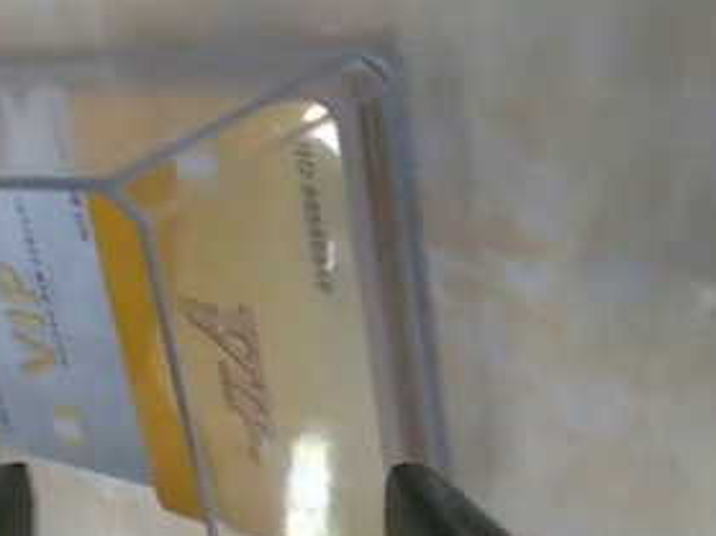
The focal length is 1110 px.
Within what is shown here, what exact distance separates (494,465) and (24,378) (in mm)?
108

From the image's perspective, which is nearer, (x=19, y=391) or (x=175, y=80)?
(x=175, y=80)

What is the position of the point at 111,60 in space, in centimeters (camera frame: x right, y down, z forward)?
(-4.6, -3.8, 20.3)

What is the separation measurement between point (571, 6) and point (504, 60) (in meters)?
0.01

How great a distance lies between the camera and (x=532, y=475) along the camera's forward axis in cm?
19.3

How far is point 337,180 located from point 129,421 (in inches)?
3.23

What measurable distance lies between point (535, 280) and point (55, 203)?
9.2 centimetres

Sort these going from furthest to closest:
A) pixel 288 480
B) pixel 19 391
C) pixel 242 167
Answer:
pixel 19 391 → pixel 288 480 → pixel 242 167

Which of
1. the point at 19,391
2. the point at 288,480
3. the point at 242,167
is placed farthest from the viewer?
the point at 19,391

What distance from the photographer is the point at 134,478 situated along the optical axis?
0.24 metres

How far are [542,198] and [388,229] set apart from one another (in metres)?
0.03

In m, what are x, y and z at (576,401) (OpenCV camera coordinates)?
(0.034, 0.022, 0.182)

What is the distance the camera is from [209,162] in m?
0.17

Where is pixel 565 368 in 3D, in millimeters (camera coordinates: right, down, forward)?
(32, 16, 181)

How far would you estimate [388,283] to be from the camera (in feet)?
0.61

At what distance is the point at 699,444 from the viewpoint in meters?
0.17

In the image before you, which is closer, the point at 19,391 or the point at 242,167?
the point at 242,167

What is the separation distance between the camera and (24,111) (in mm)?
196

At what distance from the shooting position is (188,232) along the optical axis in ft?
0.59

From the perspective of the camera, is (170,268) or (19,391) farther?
(19,391)

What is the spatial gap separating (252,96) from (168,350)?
0.168 ft

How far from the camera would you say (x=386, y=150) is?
0.18 metres

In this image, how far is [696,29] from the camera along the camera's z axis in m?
0.15
